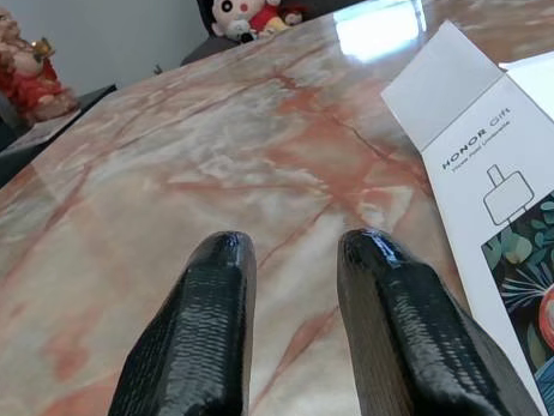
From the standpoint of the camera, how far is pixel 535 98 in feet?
0.697

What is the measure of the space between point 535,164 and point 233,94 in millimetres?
436

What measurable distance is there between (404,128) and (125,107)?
548mm

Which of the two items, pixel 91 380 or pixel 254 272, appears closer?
pixel 254 272

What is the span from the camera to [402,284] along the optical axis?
0.072 meters

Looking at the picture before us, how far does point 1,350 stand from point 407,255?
0.276 meters

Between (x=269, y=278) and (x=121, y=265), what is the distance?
0.117 meters

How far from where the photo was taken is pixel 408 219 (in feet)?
0.808

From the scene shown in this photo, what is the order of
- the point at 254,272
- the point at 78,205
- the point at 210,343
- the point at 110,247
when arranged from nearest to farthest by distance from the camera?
1. the point at 210,343
2. the point at 254,272
3. the point at 110,247
4. the point at 78,205

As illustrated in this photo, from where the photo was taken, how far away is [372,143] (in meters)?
0.337

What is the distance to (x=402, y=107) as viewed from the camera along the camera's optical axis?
312 millimetres

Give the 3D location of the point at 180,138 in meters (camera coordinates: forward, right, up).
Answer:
(0.500, -0.100, 0.071)

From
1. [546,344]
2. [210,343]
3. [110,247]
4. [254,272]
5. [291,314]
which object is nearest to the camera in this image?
[210,343]

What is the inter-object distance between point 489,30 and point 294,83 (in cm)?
19.5

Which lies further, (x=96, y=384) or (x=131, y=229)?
(x=131, y=229)

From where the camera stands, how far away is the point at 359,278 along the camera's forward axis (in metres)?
0.084

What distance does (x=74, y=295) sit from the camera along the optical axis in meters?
0.300

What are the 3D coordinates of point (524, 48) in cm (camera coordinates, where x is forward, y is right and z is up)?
(38.9, 19.5, 12.5)

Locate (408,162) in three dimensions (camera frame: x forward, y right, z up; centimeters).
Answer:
(29.5, 7.8, 2.7)

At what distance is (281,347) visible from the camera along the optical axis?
0.199m

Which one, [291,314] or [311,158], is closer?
[291,314]

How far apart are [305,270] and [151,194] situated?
20.1 cm

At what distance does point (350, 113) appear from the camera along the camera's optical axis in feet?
1.320
